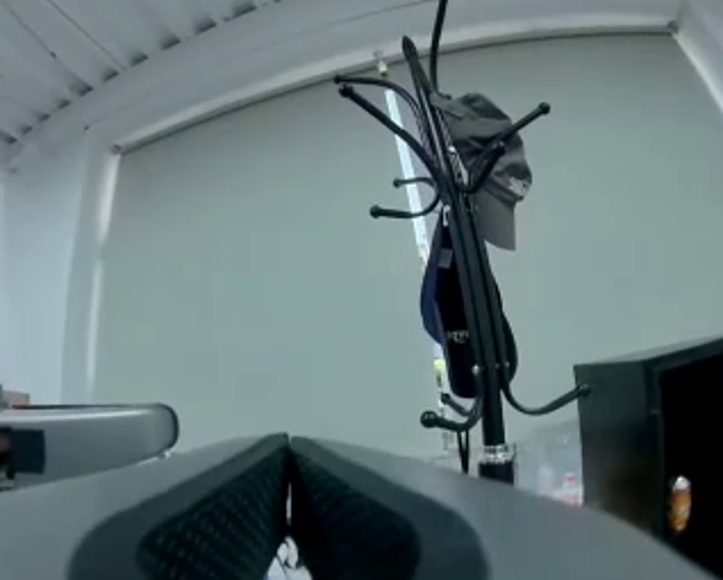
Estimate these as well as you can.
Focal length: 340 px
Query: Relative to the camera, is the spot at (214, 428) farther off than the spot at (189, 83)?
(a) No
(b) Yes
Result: (a)
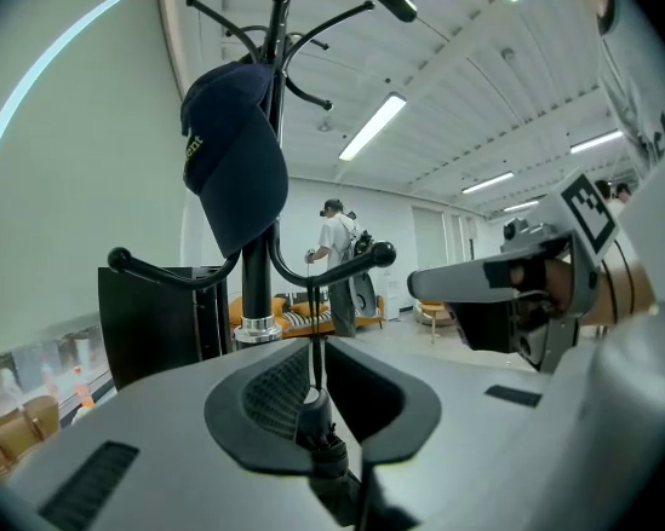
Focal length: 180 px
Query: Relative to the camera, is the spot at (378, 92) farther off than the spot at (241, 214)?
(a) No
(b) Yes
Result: (b)
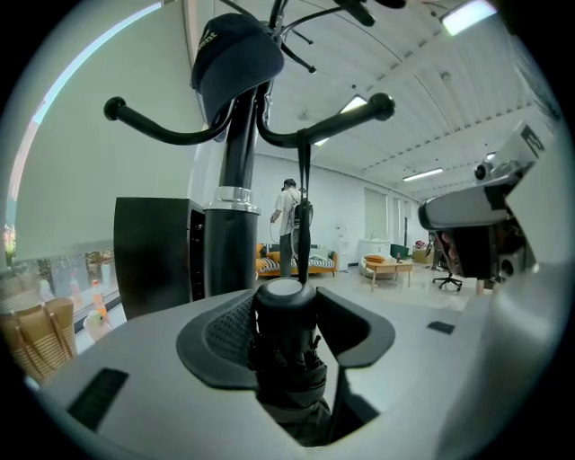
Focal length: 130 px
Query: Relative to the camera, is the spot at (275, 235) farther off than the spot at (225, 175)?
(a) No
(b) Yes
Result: (b)
